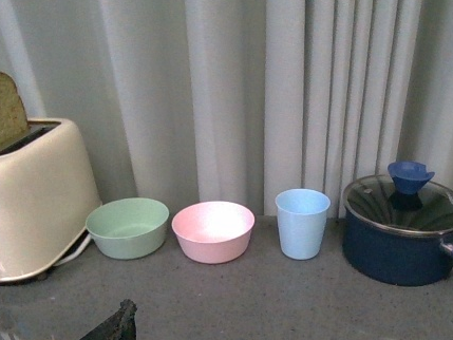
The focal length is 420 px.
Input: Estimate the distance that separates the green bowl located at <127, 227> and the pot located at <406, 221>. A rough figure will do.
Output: 41 centimetres.
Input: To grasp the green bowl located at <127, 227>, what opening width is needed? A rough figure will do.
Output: 11 centimetres.
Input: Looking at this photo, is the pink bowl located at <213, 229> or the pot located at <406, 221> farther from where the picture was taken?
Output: The pink bowl.
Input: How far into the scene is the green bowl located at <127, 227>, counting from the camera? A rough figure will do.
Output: 65 centimetres.
